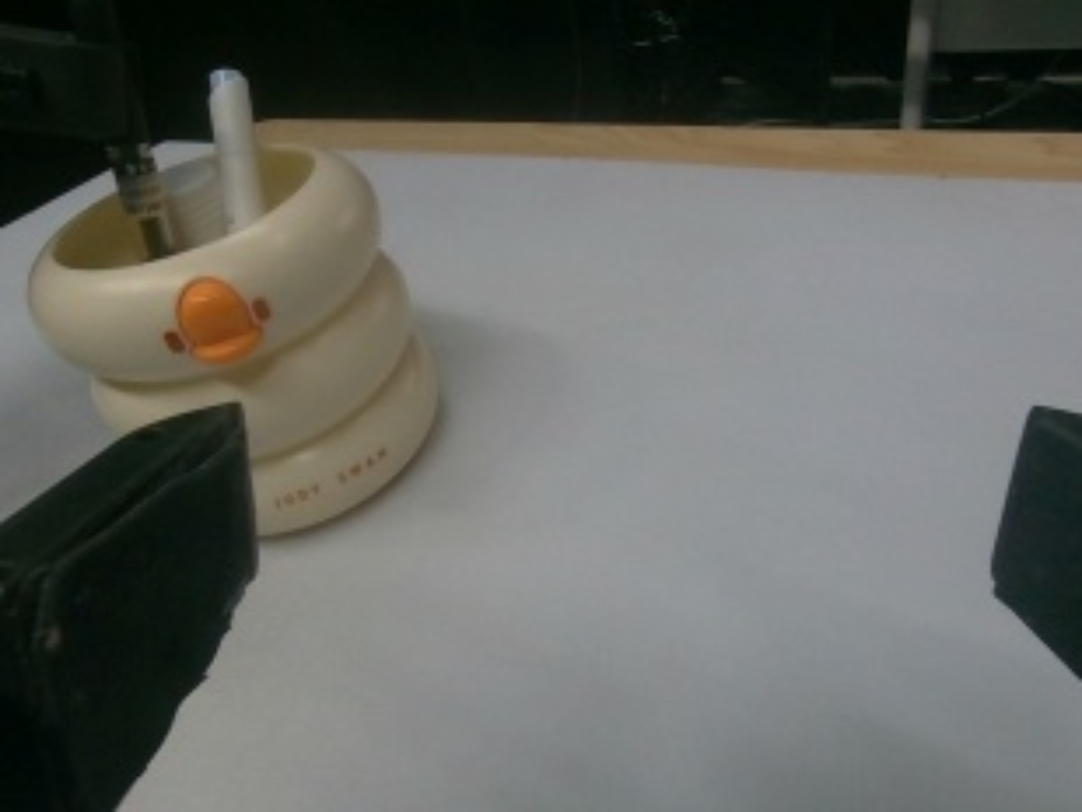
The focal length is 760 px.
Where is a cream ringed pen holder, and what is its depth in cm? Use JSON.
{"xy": [260, 320], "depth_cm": 19.6}
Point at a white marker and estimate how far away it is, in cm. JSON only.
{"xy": [229, 103], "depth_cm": 21.7}
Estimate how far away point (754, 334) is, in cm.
28.3
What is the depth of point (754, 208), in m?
0.356
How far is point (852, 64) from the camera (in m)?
1.675
